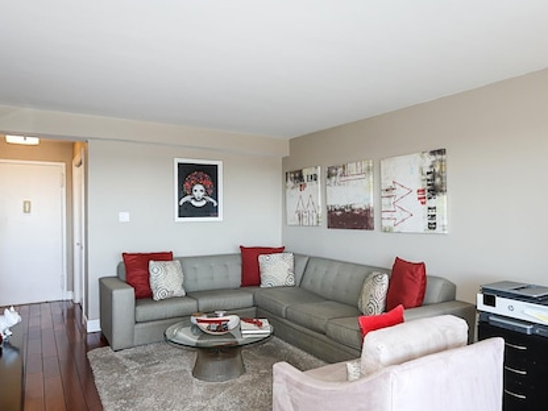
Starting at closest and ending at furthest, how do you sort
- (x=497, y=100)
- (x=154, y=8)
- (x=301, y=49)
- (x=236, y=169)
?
(x=154, y=8) → (x=301, y=49) → (x=497, y=100) → (x=236, y=169)

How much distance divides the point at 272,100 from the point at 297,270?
81.4 inches

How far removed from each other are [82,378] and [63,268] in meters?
3.38

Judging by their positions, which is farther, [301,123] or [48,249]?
[48,249]

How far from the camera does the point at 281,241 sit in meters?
5.78

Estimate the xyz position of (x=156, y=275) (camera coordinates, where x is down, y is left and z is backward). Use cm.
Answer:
(73, 120, -424)

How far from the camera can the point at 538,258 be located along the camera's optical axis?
9.19 ft

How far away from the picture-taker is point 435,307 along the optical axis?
3.01 m

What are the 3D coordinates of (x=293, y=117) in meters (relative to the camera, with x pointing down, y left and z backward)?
(-0.92, -0.21, -4.41)

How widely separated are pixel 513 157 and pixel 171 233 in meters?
3.72

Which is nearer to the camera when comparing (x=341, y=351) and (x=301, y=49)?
(x=301, y=49)

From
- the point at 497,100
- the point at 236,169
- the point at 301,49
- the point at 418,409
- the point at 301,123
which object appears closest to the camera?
the point at 418,409

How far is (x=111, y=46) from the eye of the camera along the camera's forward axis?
2619 millimetres

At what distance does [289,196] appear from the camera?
5.61m

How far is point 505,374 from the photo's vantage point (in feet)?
7.80

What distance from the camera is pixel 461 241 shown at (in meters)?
3.33

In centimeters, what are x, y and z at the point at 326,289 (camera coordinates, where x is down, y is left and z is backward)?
(90, -57, -433)

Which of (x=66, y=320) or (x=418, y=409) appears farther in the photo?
(x=66, y=320)

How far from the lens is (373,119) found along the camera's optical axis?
427 cm

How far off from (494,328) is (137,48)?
284 centimetres

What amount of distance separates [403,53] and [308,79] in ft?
2.57

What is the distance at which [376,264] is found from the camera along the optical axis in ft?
13.7

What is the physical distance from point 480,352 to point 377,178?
269 centimetres
